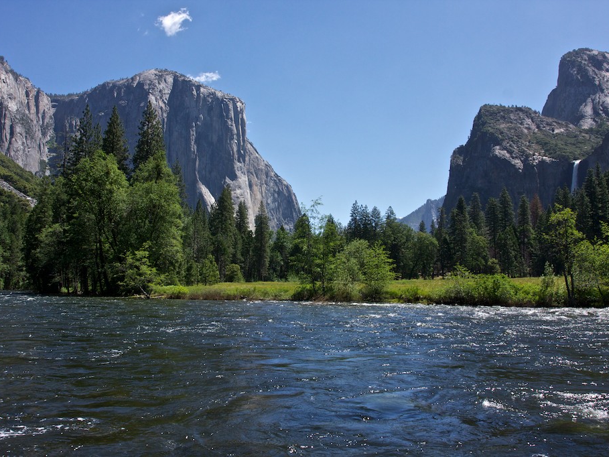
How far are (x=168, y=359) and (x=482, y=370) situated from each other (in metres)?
6.93

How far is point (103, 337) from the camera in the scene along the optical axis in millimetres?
13482

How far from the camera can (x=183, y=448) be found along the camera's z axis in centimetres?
496

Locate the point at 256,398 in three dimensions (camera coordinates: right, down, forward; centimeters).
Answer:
(-78, 276, 720)

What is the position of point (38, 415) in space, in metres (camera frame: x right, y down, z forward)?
(-3.63, 2.56, 5.96)

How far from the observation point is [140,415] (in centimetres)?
612

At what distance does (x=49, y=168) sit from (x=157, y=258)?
99.1 ft

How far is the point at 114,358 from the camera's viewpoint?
10078 millimetres

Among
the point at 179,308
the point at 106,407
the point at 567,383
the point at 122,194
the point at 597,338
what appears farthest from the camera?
the point at 122,194

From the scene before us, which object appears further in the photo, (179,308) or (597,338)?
(179,308)

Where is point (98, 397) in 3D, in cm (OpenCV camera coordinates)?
(-327, 267, 694)

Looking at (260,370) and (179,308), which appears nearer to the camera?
(260,370)

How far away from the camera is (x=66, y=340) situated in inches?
496

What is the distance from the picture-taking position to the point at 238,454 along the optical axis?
4.83 metres

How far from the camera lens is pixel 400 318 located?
70.0 ft

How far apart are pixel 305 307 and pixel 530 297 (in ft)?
49.3

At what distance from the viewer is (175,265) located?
4202cm

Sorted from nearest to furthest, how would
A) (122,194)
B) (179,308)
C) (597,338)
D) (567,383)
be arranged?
1. (567,383)
2. (597,338)
3. (179,308)
4. (122,194)

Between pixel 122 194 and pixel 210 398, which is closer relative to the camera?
pixel 210 398

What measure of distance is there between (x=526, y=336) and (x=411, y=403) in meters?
9.60

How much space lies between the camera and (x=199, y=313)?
22.9 metres

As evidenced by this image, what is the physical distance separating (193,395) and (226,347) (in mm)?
4879

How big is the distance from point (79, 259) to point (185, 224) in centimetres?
1071
